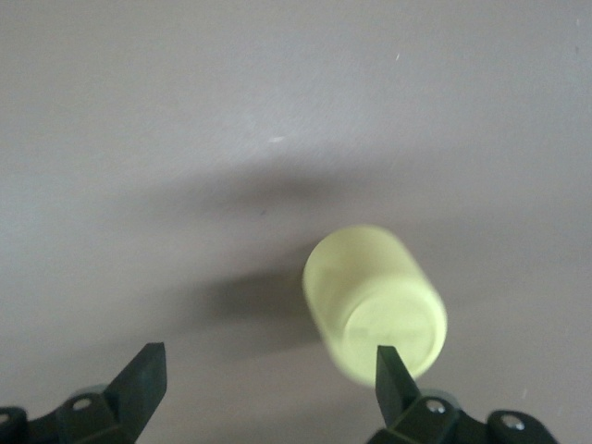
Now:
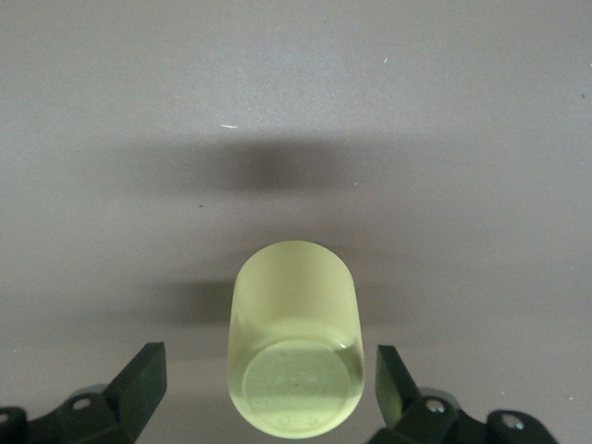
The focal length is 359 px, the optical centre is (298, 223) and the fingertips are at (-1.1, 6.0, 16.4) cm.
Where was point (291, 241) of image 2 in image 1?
[347, 228]
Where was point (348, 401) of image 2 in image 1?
[434, 345]
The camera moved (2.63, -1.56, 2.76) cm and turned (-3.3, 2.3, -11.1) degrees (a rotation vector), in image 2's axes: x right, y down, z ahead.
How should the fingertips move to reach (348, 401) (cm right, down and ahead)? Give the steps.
Same point in image 1: (434, 345)
Lens distortion: small
With the camera's turn undone = (434, 345) rotated by (3.3, -2.3, 11.1) degrees = (392, 343)
Shift in y = 343 − 401 = -58 px
Pixels from centre = 343 − 223 = 120 px
Depth = (focal length × move down − pixels from centre × move ahead) / shift = (359 × (-1.56) − 120 × 2.76) / (-58) = (-560.04 − 331.2) / (-58) = -891.24 / (-58) = 15.4 cm
Right of the camera = (x − centre x) × depth / focal length = (348 − 298) × 15.4 / 359 = 2.1 cm
Down from the camera = (y − centre y) × depth / focal length = (401 − 223) × 15.4 / 359 = 7.6 cm
Offset = (right, down, depth) − fingertips = (2.1, 7.6, 15.4) − (-1.1, 6.0, 16.4) = (3.2, 1.6, -1.0) cm
Between the fingers? maybe
